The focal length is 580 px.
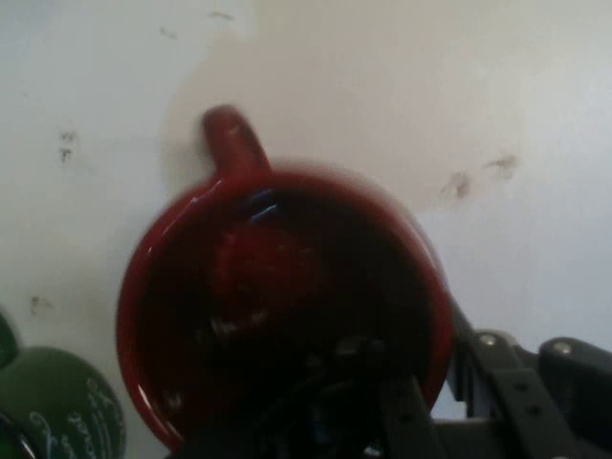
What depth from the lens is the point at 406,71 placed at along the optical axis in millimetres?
253

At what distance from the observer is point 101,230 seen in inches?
10.46

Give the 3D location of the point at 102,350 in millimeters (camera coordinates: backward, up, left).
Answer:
(-269, -56, 94)

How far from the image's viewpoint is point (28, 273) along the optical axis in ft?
0.882

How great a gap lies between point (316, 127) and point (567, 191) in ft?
0.369

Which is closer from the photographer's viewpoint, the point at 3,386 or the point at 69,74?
the point at 3,386

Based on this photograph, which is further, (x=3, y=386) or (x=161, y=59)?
(x=161, y=59)

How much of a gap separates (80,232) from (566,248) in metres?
0.217

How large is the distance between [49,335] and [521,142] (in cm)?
23.0

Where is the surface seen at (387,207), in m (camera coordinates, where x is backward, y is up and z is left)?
(-0.255, 0.010, -0.036)

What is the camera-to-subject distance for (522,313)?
10.10 inches

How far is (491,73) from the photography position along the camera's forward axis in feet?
0.823

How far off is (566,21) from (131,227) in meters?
0.210

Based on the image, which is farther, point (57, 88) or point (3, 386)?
point (57, 88)

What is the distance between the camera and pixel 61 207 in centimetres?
26.6

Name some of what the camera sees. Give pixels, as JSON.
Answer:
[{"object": "mug", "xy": [286, 306]}]

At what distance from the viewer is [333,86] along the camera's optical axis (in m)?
0.256

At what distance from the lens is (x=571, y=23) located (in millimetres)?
247
